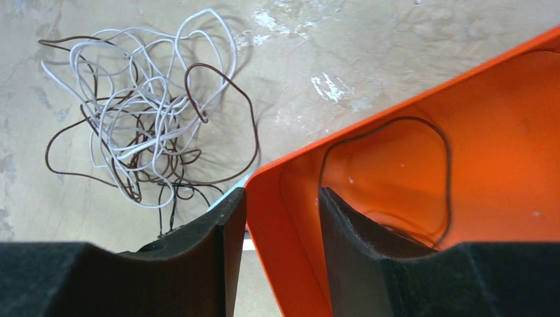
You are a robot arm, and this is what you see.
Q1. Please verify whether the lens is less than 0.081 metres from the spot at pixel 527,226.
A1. no

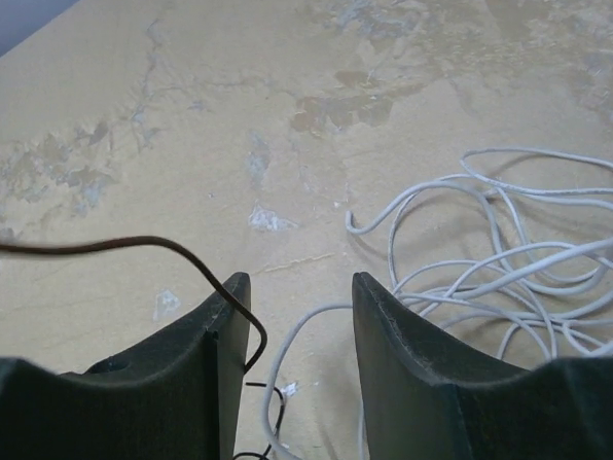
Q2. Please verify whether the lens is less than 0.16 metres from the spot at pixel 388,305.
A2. yes

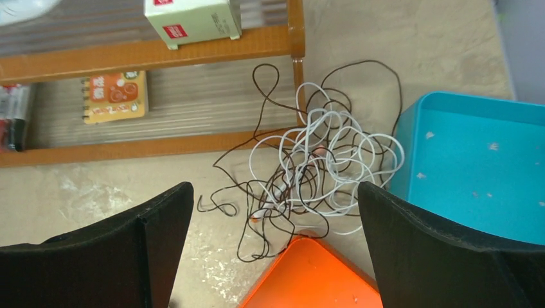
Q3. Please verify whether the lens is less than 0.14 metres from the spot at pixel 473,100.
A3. no

